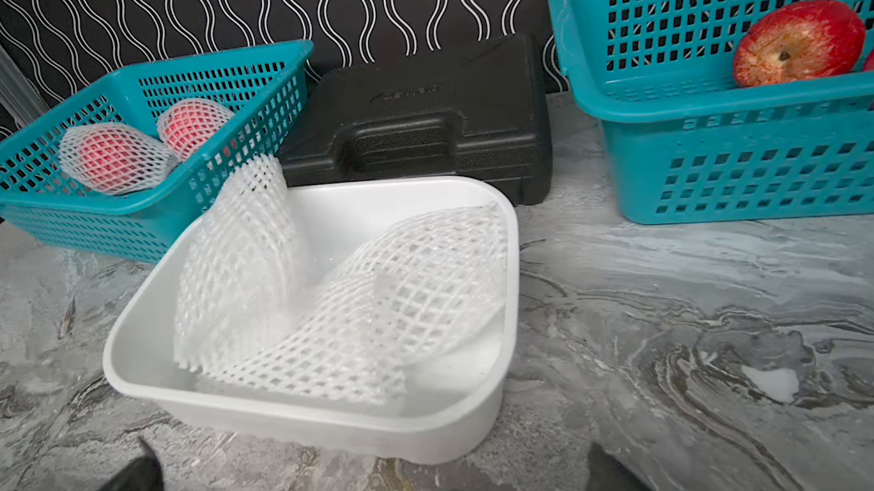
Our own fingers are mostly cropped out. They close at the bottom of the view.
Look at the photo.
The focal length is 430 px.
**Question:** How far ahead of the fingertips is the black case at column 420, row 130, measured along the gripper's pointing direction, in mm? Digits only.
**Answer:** 296

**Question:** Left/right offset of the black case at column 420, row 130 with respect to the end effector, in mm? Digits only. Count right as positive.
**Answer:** 32

